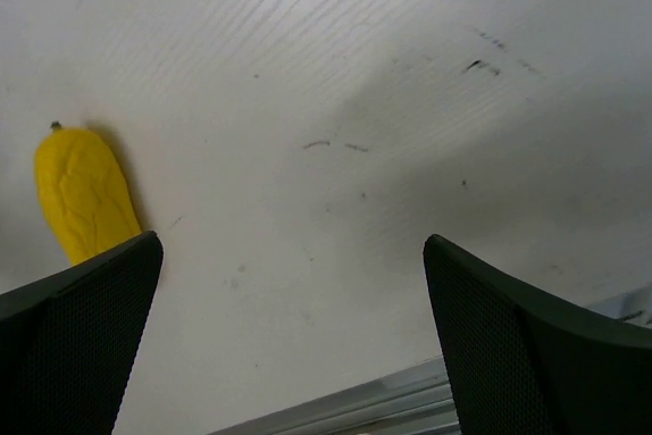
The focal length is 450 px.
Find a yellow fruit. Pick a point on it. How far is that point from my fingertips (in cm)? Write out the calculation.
Where the fingertips would meet: pixel (291, 240), depth: about 14.9 cm
Yellow fruit: pixel (84, 195), depth: about 26.6 cm
Forward = object depth - fingertip depth = 26.6 - 14.9 = 11.7 cm
Right of the fingertips: about -12.9 cm
Down from the fingertips: about -1.3 cm
Straight-line distance = sqrt(forward^2 + right^2 + down^2) = sqrt(11.7^2 + (-12.9)^2 + (-1.3)^2) = 17.5 cm
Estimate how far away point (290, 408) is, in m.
0.326
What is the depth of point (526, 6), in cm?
17.4
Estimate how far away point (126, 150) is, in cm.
28.3
